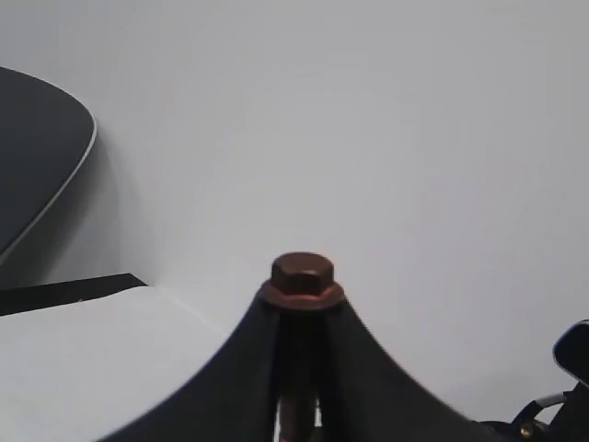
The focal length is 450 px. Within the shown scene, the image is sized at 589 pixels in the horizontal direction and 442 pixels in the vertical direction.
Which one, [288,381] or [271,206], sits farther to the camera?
[271,206]

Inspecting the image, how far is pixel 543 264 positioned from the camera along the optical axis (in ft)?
1.866

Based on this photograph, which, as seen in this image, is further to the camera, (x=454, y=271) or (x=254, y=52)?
(x=254, y=52)

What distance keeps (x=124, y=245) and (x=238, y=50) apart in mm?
426

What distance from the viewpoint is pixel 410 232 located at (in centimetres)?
64.5

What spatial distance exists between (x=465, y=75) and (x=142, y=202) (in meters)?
0.598

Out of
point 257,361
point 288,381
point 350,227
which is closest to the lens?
point 257,361

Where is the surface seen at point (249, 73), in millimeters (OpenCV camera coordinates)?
(-75, -212, 752)

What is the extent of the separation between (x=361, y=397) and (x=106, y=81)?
942 mm

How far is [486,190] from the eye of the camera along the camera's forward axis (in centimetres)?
59.7

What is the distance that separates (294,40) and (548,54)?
0.351 meters

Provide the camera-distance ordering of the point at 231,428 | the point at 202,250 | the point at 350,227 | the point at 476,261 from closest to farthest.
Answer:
the point at 231,428 → the point at 476,261 → the point at 350,227 → the point at 202,250

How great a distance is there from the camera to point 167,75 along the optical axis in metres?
0.827

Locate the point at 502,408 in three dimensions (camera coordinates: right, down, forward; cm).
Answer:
(26.7, 26.7, 59.2)

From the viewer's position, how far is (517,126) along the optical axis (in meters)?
0.574

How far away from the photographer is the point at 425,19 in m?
0.618

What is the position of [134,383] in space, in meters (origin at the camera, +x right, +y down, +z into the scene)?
(-0.198, 0.225, 0.565)

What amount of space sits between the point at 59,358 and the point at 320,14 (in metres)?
0.587

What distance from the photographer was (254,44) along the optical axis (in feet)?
2.442

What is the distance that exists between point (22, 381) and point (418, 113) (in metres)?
0.579

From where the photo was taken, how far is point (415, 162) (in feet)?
2.091

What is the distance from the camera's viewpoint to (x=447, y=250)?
0.623 m

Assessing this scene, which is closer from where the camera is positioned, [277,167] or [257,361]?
[257,361]
